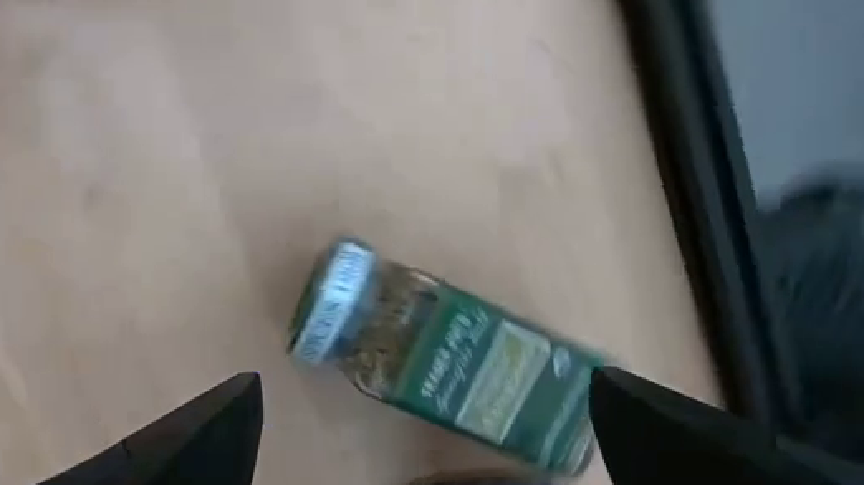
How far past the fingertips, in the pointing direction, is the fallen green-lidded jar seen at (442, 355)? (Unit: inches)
Approx. 1.9 inches
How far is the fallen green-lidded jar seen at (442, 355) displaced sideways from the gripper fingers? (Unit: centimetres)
Right: 1.2 centimetres
